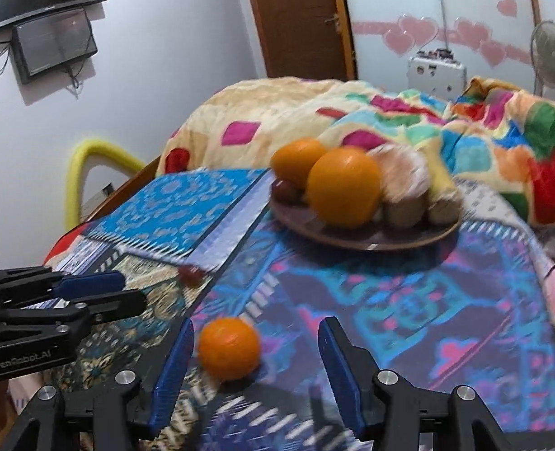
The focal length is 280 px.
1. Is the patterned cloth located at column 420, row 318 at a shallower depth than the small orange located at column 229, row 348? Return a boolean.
False
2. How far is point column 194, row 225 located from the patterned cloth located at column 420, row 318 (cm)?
23.8 cm
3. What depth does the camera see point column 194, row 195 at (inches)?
14.2 in
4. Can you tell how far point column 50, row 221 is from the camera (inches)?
36.8 in
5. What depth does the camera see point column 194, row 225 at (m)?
0.296 m
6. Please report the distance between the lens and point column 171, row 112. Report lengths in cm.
159.8 cm
